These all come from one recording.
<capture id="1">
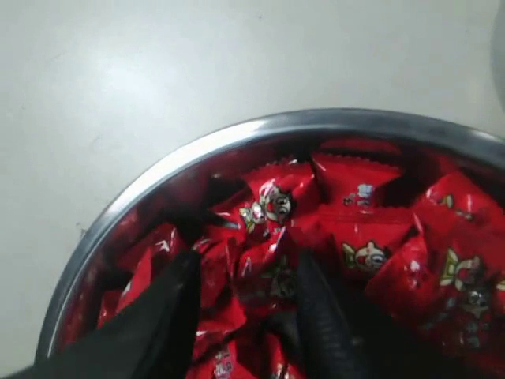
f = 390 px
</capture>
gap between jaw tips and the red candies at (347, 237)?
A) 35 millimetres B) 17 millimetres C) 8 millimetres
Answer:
A) 35 millimetres
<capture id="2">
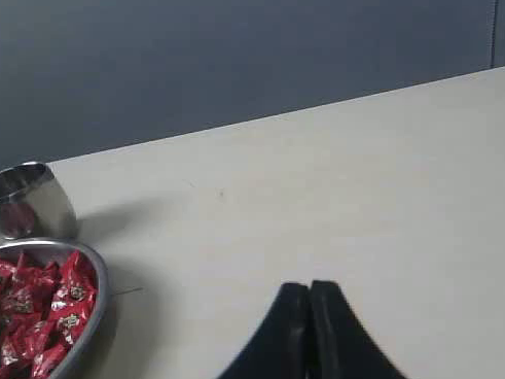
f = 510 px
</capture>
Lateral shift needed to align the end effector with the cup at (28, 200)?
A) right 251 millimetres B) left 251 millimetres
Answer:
B) left 251 millimetres
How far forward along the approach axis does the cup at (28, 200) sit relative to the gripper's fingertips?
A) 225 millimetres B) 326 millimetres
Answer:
B) 326 millimetres
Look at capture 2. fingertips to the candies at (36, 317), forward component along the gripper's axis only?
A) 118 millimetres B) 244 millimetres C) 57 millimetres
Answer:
B) 244 millimetres
